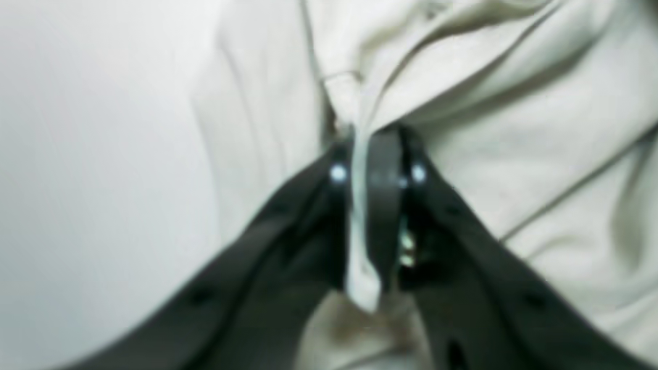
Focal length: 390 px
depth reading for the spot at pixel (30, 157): 16.1 cm.
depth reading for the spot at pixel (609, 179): 13.7 cm.
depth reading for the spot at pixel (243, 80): 14.6 cm.
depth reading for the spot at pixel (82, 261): 15.8 cm.
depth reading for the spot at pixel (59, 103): 16.1 cm.
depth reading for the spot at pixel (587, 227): 13.7 cm.
